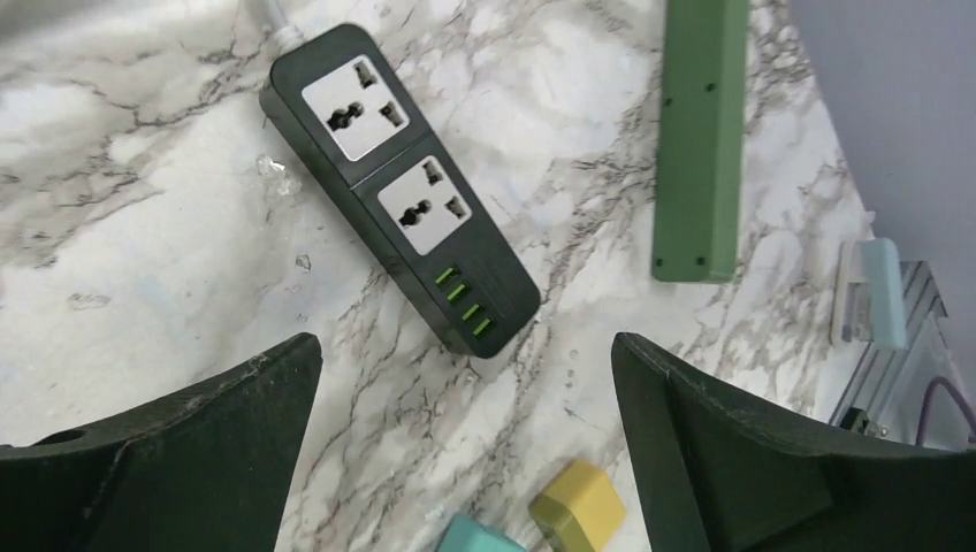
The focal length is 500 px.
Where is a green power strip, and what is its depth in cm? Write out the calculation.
Position in the image: (702, 94)
Edge pixels: (659, 138), (742, 142)
Apparent size = sqrt((742 - 659)^2 + (142 - 138)^2) = 83 px
Physical size: about 5.2 cm
Depth = focal length * physical size / apparent size = 500 * 5.2 / 83 = 31.3 cm
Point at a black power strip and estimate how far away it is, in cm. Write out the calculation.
Position in the image: (336, 102)
Edge pixels: (298, 48), (513, 335)
Apparent size = sqrt((513 - 298)^2 + (335 - 48)^2) = 359 px
Physical size: about 15.6 cm
Depth = focal length * physical size / apparent size = 500 * 15.6 / 359 = 21.7 cm
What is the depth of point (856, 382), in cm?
49.6
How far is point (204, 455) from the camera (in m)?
0.09
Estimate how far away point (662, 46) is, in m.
0.35
